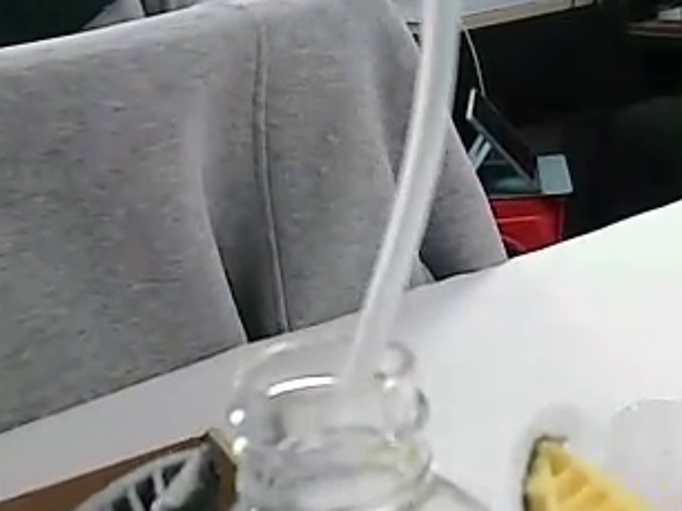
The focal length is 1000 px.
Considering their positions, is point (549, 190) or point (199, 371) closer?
point (199, 371)

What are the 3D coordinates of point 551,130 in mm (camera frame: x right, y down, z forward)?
(538, -319, 2582)

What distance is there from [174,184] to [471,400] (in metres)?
0.187

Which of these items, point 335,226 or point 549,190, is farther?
point 549,190

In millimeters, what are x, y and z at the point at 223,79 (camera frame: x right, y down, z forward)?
(-61, -92, 527)

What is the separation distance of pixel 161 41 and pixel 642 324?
0.964 ft

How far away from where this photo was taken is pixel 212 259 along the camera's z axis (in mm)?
542

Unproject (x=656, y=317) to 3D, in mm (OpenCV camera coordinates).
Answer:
(171, 34, 551)

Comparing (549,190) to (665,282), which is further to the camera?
(549,190)

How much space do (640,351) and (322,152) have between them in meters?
0.200

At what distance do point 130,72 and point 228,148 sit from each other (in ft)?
0.229

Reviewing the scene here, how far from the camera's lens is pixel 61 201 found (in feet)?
1.604

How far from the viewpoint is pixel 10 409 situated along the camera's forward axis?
19.68 inches

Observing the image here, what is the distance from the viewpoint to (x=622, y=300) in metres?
0.581

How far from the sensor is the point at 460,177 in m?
0.619

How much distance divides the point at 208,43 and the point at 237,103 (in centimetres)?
3.6

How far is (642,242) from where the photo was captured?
0.671 metres

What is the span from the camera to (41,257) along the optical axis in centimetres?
48.9

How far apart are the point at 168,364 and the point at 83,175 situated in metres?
0.114

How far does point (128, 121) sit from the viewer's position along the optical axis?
50.0 cm

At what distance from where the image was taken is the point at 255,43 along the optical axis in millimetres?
527
